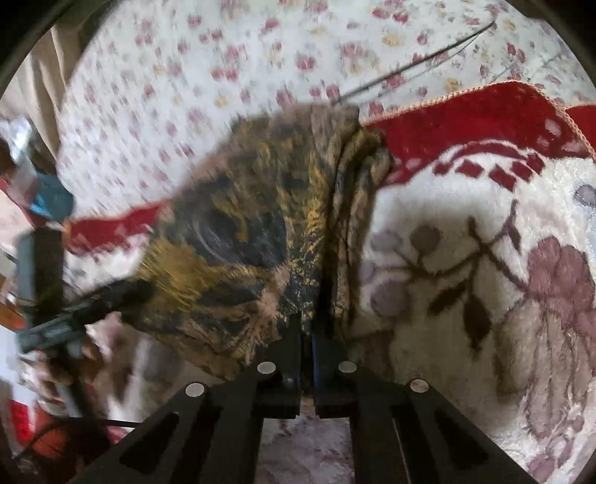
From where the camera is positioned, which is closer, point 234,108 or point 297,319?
point 297,319

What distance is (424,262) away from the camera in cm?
14.1

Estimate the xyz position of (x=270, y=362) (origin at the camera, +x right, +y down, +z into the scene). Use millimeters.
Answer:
(-10, 37, 78)

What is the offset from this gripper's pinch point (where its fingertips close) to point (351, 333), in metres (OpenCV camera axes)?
(0.031, 0.007, 0.006)

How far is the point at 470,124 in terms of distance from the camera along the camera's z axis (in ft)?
0.529

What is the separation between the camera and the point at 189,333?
163 mm

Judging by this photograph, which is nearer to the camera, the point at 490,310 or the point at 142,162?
the point at 490,310

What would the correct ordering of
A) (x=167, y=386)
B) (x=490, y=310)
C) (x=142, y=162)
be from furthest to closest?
(x=142, y=162)
(x=167, y=386)
(x=490, y=310)

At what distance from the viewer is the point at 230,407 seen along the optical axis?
57 millimetres

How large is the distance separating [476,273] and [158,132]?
49.8cm

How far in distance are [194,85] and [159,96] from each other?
0.086 metres

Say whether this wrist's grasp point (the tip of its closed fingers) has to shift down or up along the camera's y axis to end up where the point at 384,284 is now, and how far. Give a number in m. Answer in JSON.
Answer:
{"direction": "up", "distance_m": 0.023}

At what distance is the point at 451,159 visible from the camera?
0.536 feet

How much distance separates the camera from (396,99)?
0.714 feet

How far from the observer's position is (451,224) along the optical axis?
140 mm

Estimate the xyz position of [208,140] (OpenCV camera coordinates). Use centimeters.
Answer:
(-14.8, -20.0, 31.5)

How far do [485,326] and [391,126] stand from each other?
0.244 metres

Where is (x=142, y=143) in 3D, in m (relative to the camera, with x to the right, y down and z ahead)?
(-0.322, -0.246, 0.340)

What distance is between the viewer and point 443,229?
0.142 metres

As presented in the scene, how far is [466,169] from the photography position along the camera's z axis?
0.149 metres

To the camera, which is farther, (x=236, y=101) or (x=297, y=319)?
(x=236, y=101)

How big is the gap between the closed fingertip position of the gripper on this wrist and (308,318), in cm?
2.1

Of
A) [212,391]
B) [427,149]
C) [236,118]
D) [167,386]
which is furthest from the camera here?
[236,118]

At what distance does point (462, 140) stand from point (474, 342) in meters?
0.193

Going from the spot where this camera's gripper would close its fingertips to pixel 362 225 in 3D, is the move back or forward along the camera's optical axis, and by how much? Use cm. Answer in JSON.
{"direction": "forward", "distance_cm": 4.4}

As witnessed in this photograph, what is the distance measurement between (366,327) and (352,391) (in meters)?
0.070

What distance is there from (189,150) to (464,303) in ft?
1.404
